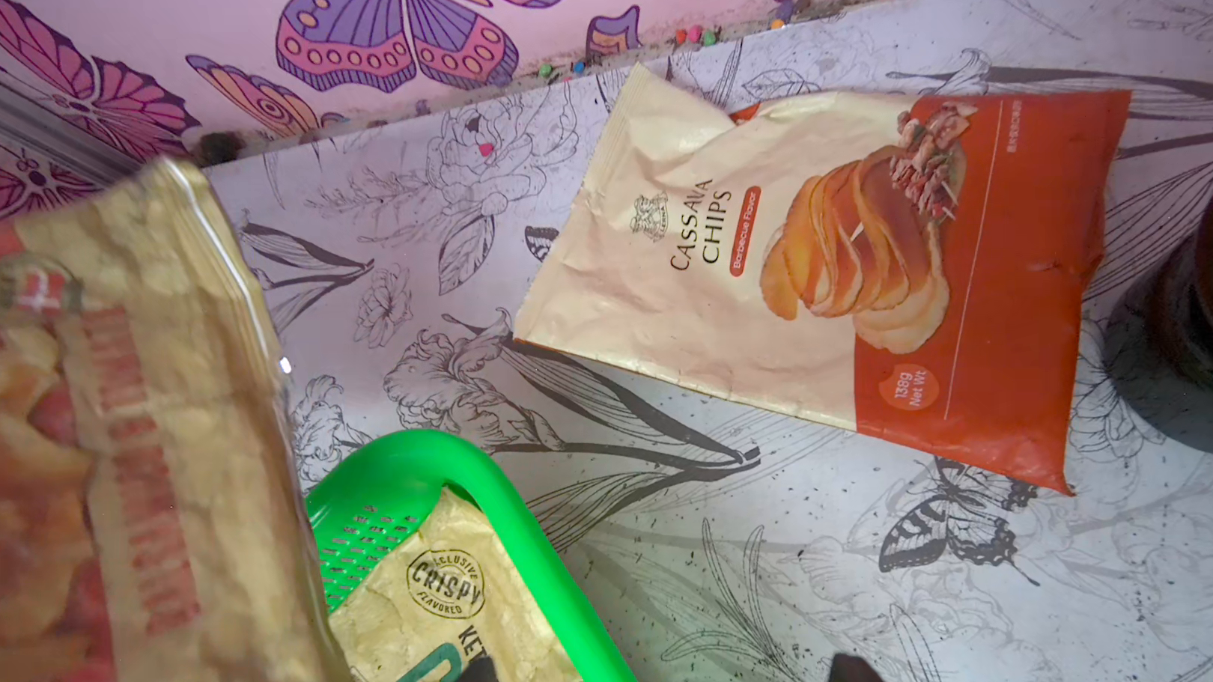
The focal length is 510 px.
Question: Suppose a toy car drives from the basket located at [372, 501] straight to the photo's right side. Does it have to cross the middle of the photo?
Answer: yes

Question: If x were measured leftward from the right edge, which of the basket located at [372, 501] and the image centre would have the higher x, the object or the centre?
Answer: the object

